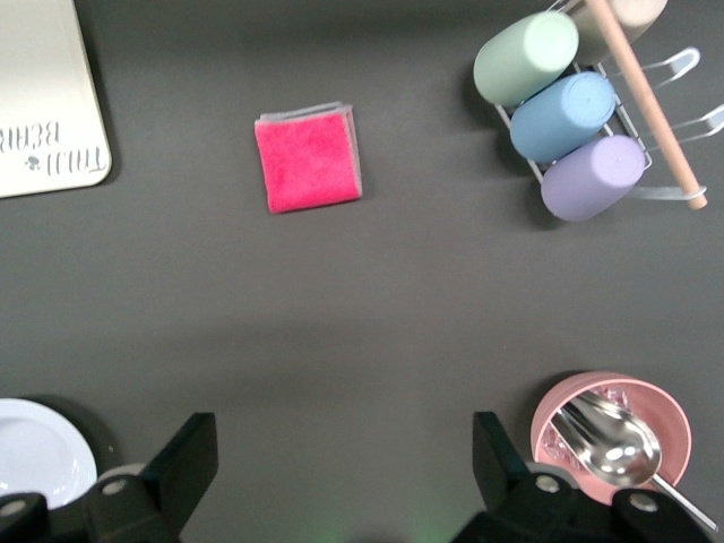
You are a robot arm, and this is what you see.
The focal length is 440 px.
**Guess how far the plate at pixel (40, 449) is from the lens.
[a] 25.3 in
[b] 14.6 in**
a

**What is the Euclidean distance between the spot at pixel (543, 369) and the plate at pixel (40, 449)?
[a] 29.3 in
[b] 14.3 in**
a

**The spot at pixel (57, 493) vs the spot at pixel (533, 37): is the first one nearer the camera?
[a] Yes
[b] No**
b

